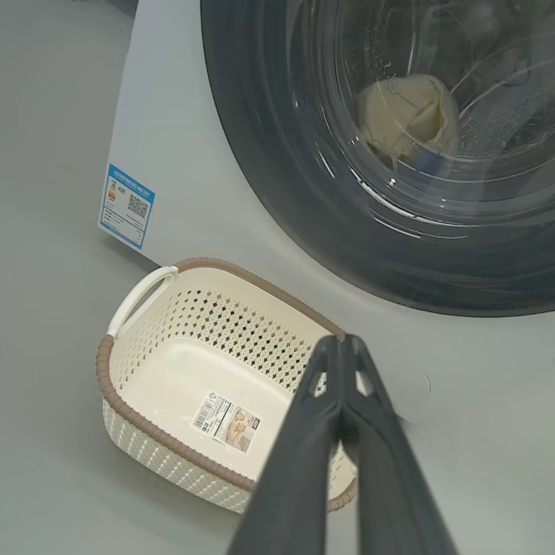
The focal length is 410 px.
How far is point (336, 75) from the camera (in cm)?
38.6
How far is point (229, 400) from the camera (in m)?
0.535
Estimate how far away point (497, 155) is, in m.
0.417
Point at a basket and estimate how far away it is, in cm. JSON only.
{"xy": [201, 356], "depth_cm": 55.6}
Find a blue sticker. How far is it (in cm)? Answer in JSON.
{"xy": [128, 196], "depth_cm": 52.0}
